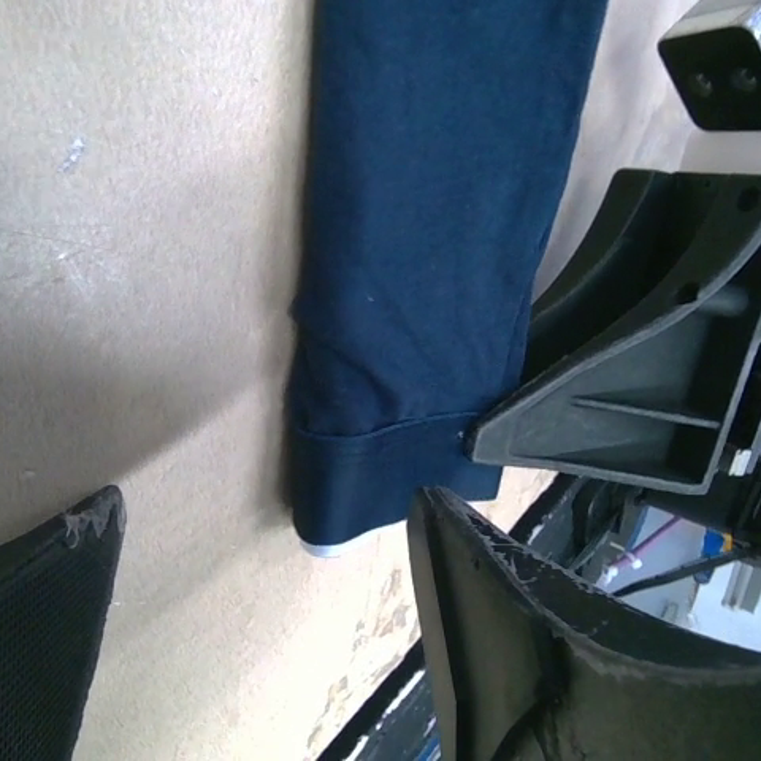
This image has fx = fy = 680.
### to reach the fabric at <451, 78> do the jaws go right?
yes

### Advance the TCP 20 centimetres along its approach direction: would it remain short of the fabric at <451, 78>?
no

